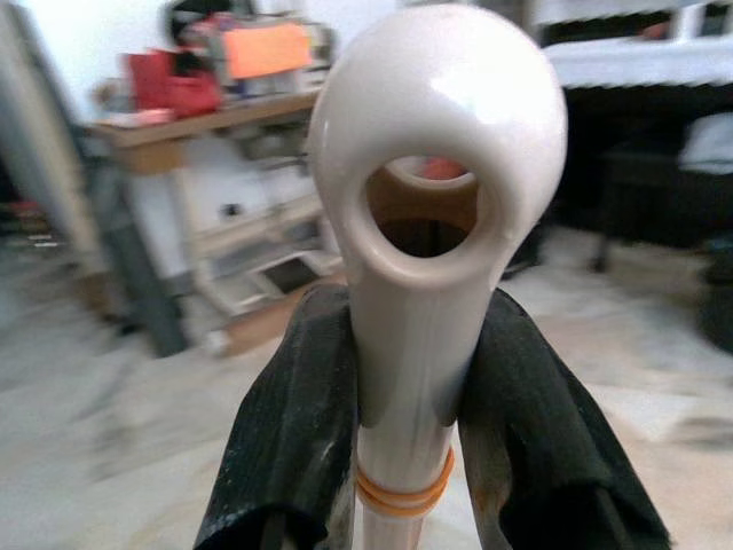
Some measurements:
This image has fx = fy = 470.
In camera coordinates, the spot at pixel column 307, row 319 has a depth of 0.080 m.
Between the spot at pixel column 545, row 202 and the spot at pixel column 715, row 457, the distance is 1.069 m.
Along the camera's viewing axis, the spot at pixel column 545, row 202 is 0.060 m out.
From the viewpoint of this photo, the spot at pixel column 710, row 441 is 0.881 m away.
